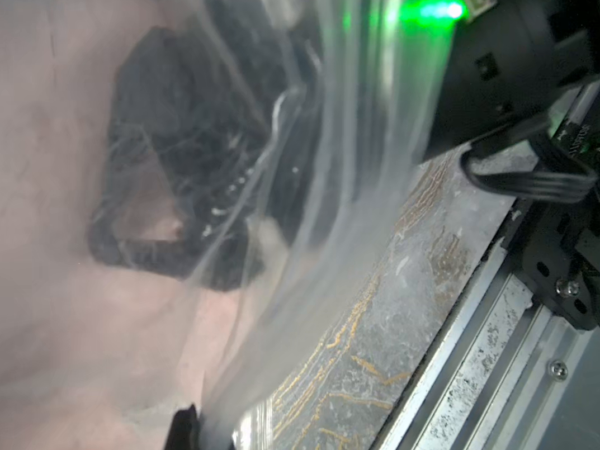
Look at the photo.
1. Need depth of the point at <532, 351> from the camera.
28.9 centimetres.
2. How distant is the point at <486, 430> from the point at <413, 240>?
11.8 centimetres.
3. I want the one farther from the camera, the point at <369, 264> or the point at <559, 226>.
The point at <559, 226>.
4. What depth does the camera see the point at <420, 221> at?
26.8 centimetres.
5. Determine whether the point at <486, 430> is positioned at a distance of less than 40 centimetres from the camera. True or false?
True.
